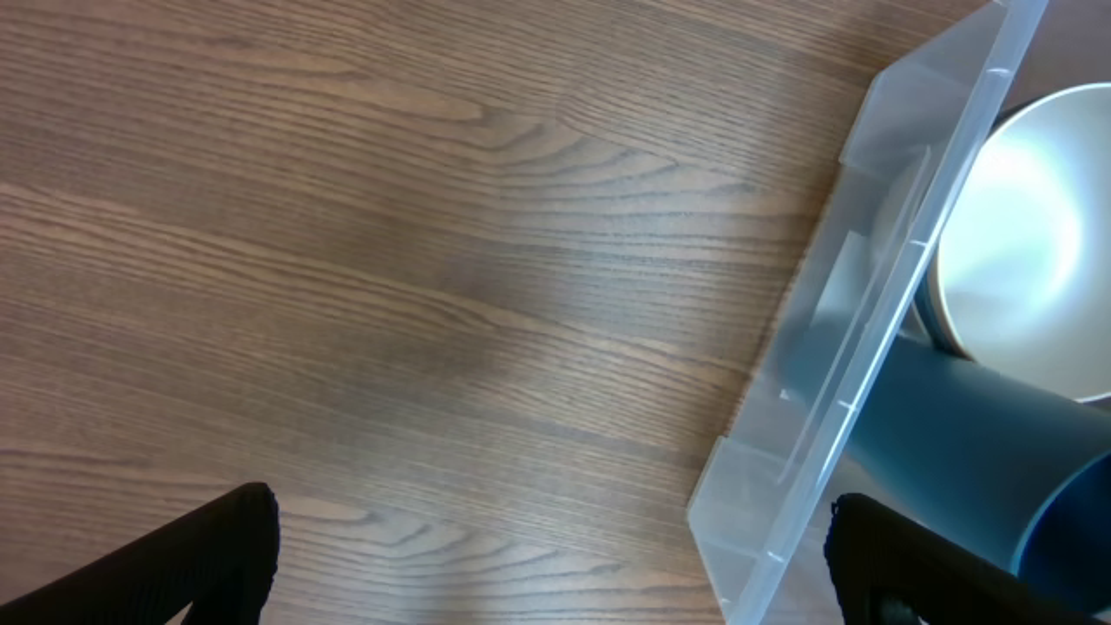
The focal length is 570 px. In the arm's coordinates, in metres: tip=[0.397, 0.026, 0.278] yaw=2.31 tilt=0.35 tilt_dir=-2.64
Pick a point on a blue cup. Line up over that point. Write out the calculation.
Blue cup: pixel (978, 445)
Spot straight below the gripper: (519, 313)
Offset right in the image ≈ 0.201 m
Offset up in the image ≈ -0.040 m
Image right, in the arm's axes = (cos(yaw), sin(yaw)) = (cos(2.31), sin(2.31)) = (-0.674, 0.739)
Image up, in the arm's axes = (-sin(yaw), cos(yaw)) = (-0.739, -0.674)
Move = offset right × image right + offset up × image up = 0.201 × (-0.674, 0.739) + (-0.040) × (-0.739, -0.674) = (-0.106, 0.175) m
Goal = tip + move = (0.397, 0.026) + (-0.106, 0.175) = (0.291, 0.201) m
Length of the move = √((-0.106)² + 0.175²) = 0.205 m
Lined up already (within 0.02 m)? 0.205 ≥ 0.02, so no
